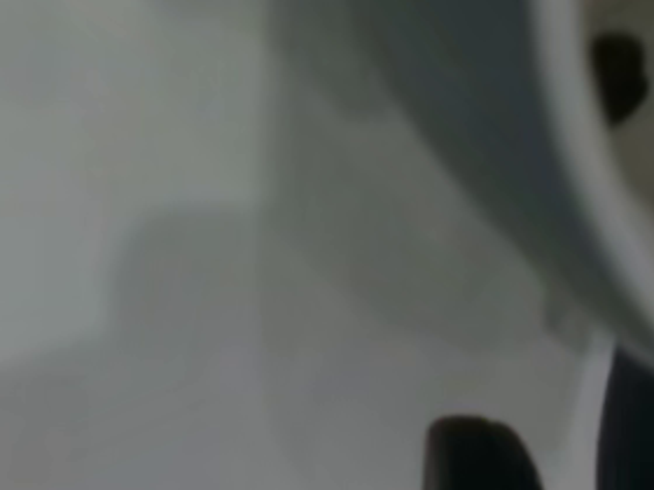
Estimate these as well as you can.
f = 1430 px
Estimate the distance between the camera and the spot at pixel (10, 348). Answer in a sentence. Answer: The camera is 16.7 centimetres from the spot at pixel (10, 348).
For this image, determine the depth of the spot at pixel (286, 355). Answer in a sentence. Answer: It's about 16.9 centimetres away.
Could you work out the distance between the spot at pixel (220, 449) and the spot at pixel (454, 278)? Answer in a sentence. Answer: I get 3.5 centimetres.
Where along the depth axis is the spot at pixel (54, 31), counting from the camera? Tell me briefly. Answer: 15.5 centimetres from the camera.
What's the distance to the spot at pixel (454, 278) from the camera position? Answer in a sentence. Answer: The spot at pixel (454, 278) sits about 16.8 centimetres away.
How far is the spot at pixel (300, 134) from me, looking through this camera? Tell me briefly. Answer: Somewhere near 16.1 centimetres.
